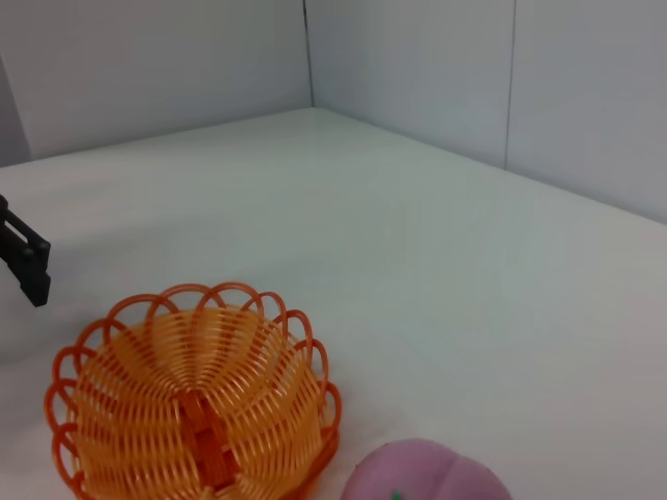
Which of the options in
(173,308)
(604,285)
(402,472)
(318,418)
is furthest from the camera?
(604,285)

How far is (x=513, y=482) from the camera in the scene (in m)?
0.280

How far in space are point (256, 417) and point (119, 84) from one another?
0.621 m

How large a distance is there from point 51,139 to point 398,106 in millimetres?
433

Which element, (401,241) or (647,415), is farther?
(401,241)

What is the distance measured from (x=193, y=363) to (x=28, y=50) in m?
0.566

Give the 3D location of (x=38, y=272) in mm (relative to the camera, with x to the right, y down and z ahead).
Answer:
(-175, 12, 370)

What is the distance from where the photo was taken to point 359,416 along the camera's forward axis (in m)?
0.325

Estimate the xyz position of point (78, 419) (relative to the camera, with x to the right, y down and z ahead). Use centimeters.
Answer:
(-12.1, 7.8, 29.4)

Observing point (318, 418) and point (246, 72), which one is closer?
point (318, 418)

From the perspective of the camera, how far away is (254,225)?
1.830 ft

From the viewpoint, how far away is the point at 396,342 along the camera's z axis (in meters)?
0.382

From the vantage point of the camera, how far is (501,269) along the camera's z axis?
45.6 cm

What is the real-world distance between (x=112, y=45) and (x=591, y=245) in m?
0.618

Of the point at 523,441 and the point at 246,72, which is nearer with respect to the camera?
the point at 523,441

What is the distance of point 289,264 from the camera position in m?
0.486

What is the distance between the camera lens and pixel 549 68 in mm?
575

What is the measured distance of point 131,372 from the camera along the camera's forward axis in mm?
345

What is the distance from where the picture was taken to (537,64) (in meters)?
0.585

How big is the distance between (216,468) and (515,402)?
0.501 feet

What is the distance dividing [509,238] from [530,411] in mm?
205

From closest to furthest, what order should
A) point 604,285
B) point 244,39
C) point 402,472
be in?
1. point 402,472
2. point 604,285
3. point 244,39

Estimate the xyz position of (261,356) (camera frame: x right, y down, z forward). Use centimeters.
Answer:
(-4.3, 5.8, 34.3)
